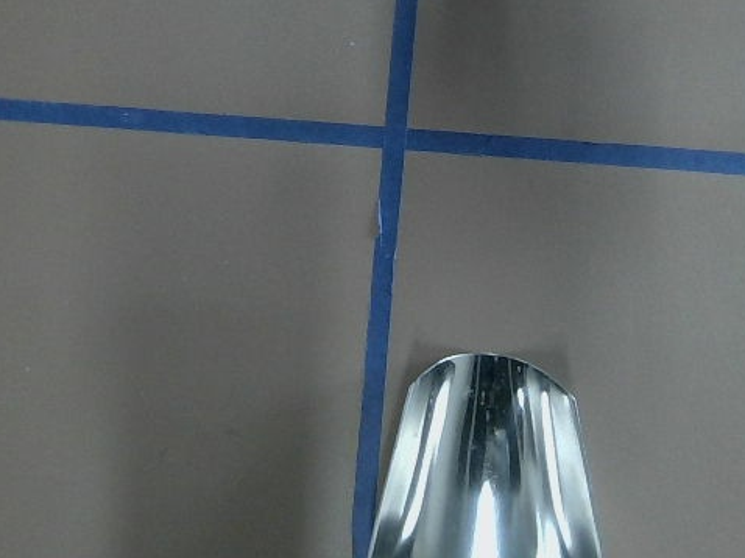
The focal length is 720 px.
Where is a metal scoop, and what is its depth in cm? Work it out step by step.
Position in the image: (493, 512)
Opposite edges: (381, 494), (589, 494)
Span in the image = 589 - 381 = 208 px
Physical span ≈ 9.2 cm
Distance = focal length · physical span / span in the image = 720 · 9.2 / 208 = 31.8 cm
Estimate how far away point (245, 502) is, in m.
0.33
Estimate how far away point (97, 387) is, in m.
0.33
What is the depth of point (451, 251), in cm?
33.3
